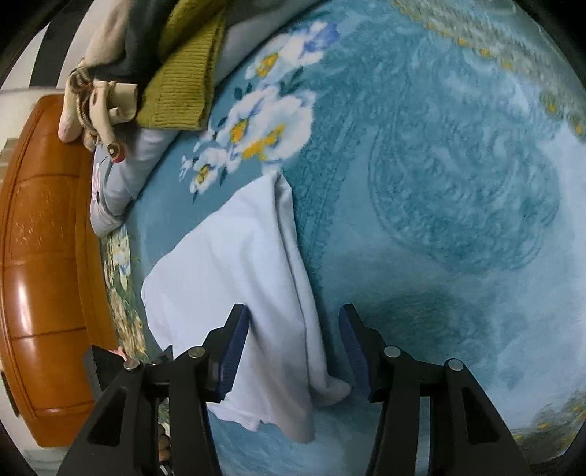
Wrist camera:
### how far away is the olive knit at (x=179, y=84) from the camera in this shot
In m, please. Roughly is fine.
0.16 m.

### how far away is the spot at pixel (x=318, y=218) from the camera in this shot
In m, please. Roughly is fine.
0.13 m.

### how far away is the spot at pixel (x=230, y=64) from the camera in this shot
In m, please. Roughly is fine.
0.16 m.

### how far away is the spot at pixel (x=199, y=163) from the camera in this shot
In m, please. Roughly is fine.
0.20 m.

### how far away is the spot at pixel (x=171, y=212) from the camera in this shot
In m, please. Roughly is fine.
0.23 m.

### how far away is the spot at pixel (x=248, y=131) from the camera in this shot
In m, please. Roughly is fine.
0.16 m.

